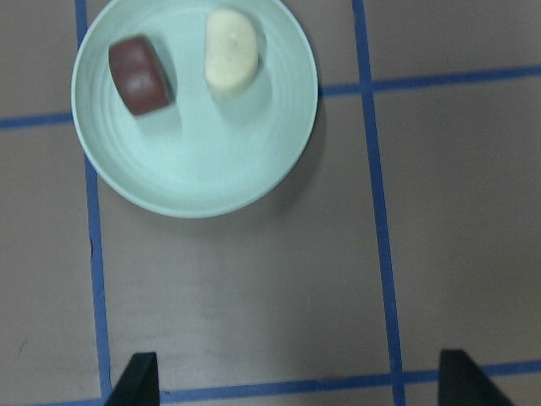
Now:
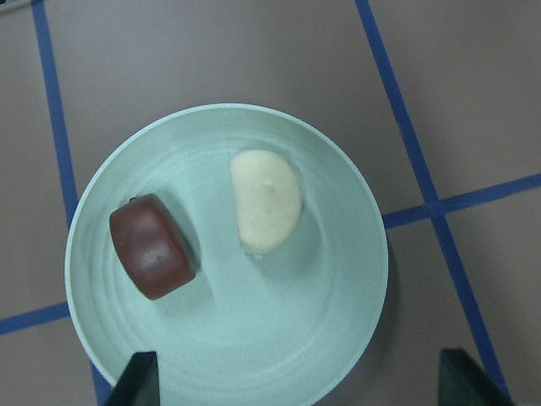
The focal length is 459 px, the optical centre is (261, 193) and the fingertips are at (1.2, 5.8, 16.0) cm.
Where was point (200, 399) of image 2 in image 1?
[161, 194]
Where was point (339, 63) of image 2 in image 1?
out of view
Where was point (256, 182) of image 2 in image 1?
[224, 34]
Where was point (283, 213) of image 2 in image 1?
[241, 63]
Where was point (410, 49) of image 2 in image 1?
out of view
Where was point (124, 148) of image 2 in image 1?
out of view
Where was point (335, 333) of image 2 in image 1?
[266, 165]
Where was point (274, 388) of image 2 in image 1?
[215, 195]
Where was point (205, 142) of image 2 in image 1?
[193, 0]
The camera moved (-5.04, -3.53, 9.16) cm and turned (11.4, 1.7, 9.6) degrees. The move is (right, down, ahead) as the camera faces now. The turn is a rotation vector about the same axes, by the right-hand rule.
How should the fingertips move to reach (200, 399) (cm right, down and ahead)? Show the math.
In image 1: (161, 194)
Lens distortion: small
Corrected for the turn = (161, 194) rotated by (-11.4, -1.7, -9.6) degrees = (153, 305)
Parallax in y = 305 - 399 = -94 px
Pixels from centre = 305 - 193 = 112 px
Depth = (focal length × move down - pixels from centre × move ahead) / parallax = (459 × (-3.53) - 112 × 9.16) / (-94) = (-1620.27 - 1025.92) / (-94) = -2646.19 / (-94) = 28.2 cm
Right of the camera = (x - centre x) × depth / focal length = (200 - 261) × 28.2 / 459 = -3.7 cm
Down from the camera = (y - centre y) × depth / focal length = (399 - 193) × 28.2 / 459 = 12.7 cm
From the fingertips = (right, down, depth) - fingertips = (-3.7, 12.7, 28.2) - (1.2, 5.8, 16.0) = (-4.9, 6.9, 12.2) cm
Between the fingers? no
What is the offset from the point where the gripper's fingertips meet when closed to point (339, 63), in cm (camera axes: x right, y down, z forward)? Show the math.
In image 1: out of view, so can't triangulate
Depth by eye ≈ 33.8 cm
Right of the camera = (x - centre x) × depth / focal length = (339 - 261) × 33.8 / 459 = 5.7 cm
Down from the camera = (y - centre y) × depth / focal length = (63 - 193) × 33.8 / 459 = -9.6 cm
From the fingertips = (right, down, depth) - fingertips = (5.7, -9.6, 33.8) - (1.2, 5.8, 16.0) = (4.5, -15.4, 17.8) cm
Between the fingers? no
